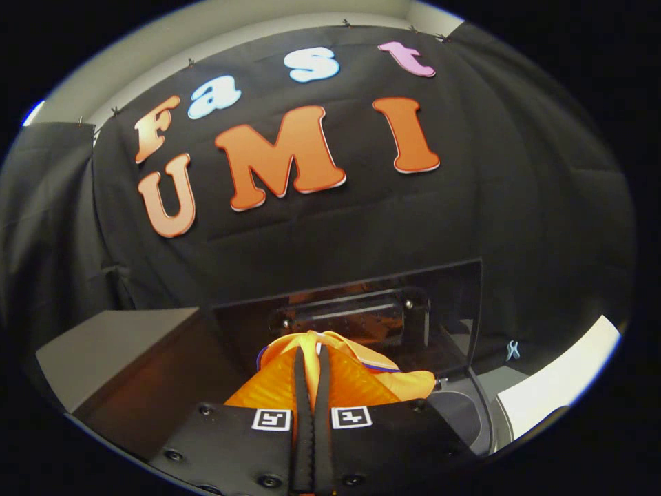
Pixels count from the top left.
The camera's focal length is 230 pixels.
**Question:** Distance of the hinge bar @ (347,313) from the lens? [cm]
**Answer:** approx. 27.0cm

**Question:** How far does the spot at pixel (436,193) lie from the point of view of this shot? [cm]
**Answer:** approx. 65.4cm

**Question:** Between the orange garment @ (347,386) and the spot at pixel (428,309), how much farther out is the latter? [cm]
**Answer:** approx. 17.3cm

**Question:** Depth to the spot at pixel (229,382), please. [cm]
**Answer:** approx. 29.3cm

